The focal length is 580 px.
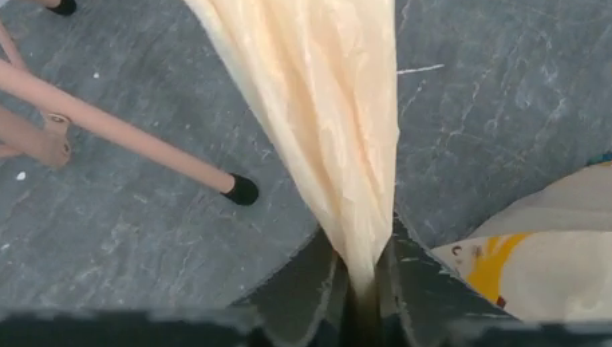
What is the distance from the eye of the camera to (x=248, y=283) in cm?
42.4

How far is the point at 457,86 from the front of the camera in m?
0.437

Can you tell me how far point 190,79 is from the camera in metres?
0.481

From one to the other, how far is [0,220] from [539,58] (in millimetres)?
434

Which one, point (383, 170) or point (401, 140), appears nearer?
point (383, 170)

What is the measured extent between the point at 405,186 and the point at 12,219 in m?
0.301

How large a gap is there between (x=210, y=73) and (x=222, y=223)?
0.125 meters

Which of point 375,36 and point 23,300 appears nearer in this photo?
point 375,36

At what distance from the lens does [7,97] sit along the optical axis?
0.508 m

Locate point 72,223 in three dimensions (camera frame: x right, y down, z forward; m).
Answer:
(-0.173, 0.036, 0.463)

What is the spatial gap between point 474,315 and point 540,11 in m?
0.430

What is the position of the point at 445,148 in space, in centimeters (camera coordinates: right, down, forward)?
(10.4, -1.9, 42.4)

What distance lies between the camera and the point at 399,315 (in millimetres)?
75

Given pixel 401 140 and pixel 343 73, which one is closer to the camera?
pixel 343 73

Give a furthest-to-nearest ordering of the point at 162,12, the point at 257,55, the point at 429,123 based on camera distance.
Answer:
the point at 162,12 > the point at 429,123 > the point at 257,55

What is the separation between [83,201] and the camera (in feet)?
1.530

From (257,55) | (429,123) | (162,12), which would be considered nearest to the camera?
(257,55)

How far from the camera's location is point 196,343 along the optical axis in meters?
0.035

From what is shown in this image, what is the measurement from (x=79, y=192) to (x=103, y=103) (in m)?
0.074

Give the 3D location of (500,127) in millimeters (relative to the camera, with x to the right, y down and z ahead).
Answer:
(146, -34, 421)

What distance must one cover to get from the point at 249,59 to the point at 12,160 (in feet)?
1.476

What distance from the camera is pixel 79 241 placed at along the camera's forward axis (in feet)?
1.501

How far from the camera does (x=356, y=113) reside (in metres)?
0.101
